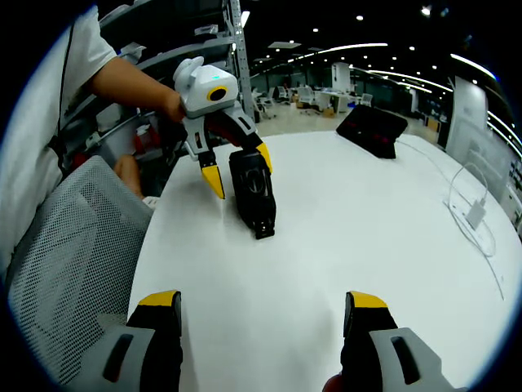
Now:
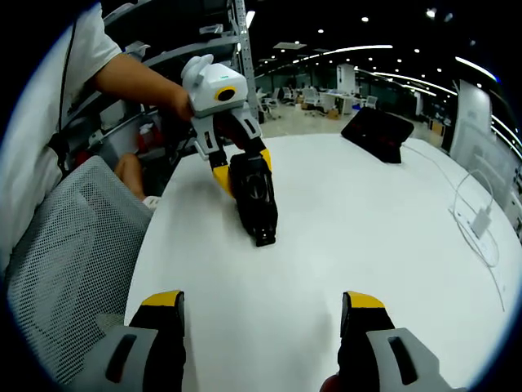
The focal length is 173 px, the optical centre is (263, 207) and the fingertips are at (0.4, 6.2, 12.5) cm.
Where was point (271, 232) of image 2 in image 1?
[270, 225]
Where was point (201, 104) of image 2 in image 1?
[193, 105]
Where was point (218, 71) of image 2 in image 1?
[210, 72]
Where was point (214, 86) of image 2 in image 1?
[206, 86]
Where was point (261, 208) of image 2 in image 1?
[260, 202]
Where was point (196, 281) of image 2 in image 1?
[196, 276]
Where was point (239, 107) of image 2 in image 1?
[231, 106]
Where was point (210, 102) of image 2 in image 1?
[203, 102]
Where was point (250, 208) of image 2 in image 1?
[250, 202]
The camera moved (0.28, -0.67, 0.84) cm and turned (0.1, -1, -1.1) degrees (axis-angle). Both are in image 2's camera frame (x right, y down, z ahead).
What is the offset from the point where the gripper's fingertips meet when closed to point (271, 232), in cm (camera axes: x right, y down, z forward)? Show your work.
Same point in image 1: (270, 225)
Lens distortion: small
Without the rotation = (270, 225) rotated by (-0.1, 1, 1.1) degrees = (273, 225)
Disparity in y = 225 - 232 = -7 px, too small to triangulate
Estimated depth ≈ 20.1 cm
Right of the camera = (x - centre x) · depth / focal length = (271 - 263) · 20.1 / 173 = 0.9 cm
Down from the camera = (y - centre y) · depth / focal length = (232 - 207) · 20.1 / 173 = 2.9 cm
Offset = (right, down, depth) - fingertips = (0.9, 2.9, 20.1) - (0.4, 6.2, 12.5) = (0.5, -3.3, 7.6) cm
Between the fingers? no
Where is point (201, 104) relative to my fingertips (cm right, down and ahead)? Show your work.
Same point in image 1: (193, 105)
Lens distortion: too large to triangulate
Estimated depth ≈ 18.4 cm
Right of the camera ≈ -8.0 cm
Down from the camera ≈ -13.2 cm
Offset = (right, down, depth) - fingertips = (-8.0, -13.2, 18.4) - (0.4, 6.2, 12.5) = (-8.4, -19.4, 5.9) cm
Between the fingers? no
